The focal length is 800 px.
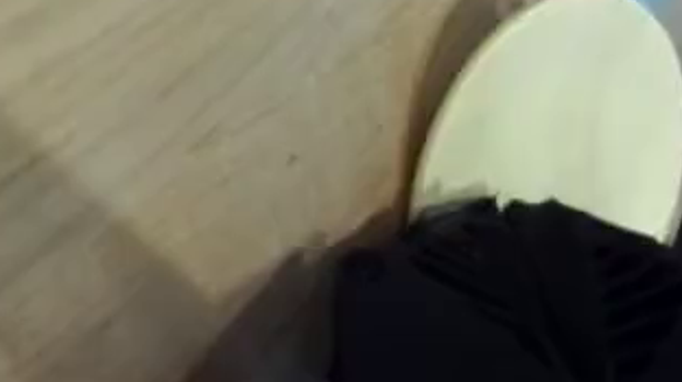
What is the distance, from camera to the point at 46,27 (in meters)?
0.097

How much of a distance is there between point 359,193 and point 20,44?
9.1cm

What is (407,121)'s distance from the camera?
0.187 metres

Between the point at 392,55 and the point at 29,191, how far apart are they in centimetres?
9.8

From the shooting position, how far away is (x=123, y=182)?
4.41 inches

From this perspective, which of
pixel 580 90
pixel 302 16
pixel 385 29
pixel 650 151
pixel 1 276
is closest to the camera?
pixel 1 276

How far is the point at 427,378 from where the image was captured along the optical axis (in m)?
0.132

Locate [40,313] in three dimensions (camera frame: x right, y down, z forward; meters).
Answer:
(-0.039, 0.016, 0.103)

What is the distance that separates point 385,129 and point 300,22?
4.4 centimetres

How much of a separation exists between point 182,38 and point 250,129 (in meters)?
0.023

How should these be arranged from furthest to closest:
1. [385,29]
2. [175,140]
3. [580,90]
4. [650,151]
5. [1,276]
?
[650,151] → [580,90] → [385,29] → [175,140] → [1,276]

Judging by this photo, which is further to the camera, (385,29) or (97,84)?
(385,29)

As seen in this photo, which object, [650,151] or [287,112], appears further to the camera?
[650,151]

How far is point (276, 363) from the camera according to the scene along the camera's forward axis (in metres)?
0.154

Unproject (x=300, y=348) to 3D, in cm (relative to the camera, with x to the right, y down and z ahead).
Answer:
(-0.8, 3.1, 16.1)

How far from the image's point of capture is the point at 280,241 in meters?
0.149

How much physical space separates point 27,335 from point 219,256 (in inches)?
1.52

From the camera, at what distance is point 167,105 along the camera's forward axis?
0.386 ft

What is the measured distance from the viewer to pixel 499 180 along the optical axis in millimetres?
201

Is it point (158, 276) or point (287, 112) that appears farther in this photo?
point (287, 112)

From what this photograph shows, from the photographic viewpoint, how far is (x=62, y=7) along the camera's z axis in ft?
0.324

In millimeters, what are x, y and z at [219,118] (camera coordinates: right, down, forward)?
(-20, -12, 129)

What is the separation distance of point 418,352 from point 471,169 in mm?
68
